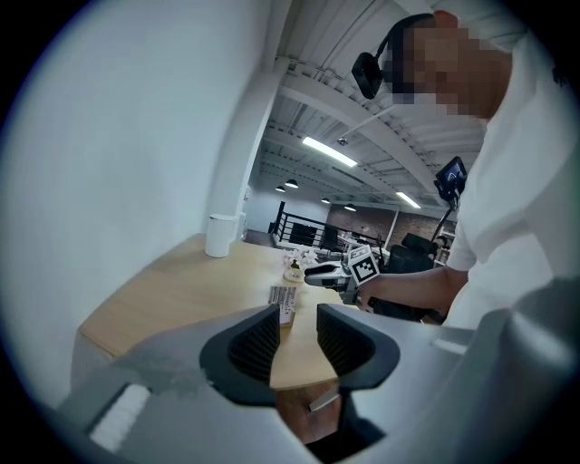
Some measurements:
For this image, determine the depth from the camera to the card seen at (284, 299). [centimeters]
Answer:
approximately 40.7 centimeters
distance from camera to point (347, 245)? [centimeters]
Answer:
approximately 364.0 centimeters
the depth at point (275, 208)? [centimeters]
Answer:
approximately 491.6 centimeters
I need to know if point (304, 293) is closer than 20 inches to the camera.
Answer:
no
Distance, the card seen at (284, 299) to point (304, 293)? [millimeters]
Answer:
approximately 264 millimeters
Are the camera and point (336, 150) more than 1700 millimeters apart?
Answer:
yes
